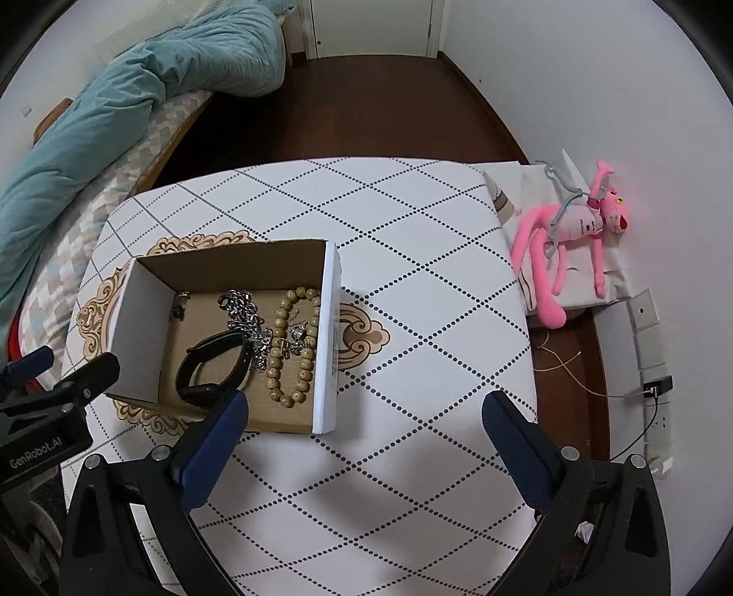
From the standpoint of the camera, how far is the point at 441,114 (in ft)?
3.474

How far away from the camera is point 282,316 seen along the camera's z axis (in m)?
0.230

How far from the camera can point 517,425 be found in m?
0.080

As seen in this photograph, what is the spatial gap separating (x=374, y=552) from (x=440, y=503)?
68 mm

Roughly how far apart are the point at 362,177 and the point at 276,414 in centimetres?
25.8

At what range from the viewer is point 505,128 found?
92.0 centimetres

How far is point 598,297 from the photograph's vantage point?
1.650 ft

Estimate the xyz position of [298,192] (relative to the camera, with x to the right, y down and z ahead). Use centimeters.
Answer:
(-7.3, -13.3, 28.9)

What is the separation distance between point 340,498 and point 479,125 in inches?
56.61

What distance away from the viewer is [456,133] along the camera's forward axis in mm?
1004

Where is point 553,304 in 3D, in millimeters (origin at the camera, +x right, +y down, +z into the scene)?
(353, -15, 445)

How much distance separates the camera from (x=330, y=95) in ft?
3.704

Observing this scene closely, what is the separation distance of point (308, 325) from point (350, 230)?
0.339 ft

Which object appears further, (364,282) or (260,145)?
(260,145)

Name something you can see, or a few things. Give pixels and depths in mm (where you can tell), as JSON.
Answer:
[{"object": "pink plush toy", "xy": [574, 224], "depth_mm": 502}, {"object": "teal duvet", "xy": [115, 92]}, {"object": "cable", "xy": [656, 407]}, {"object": "white patterned table", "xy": [412, 284], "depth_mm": 247}, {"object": "small earring", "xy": [179, 307], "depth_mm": 233}, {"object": "black watch", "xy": [211, 367], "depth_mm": 220}]

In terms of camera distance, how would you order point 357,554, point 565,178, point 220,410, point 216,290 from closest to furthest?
point 220,410 < point 357,554 < point 216,290 < point 565,178

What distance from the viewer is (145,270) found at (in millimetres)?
196

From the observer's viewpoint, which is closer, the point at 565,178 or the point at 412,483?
the point at 412,483
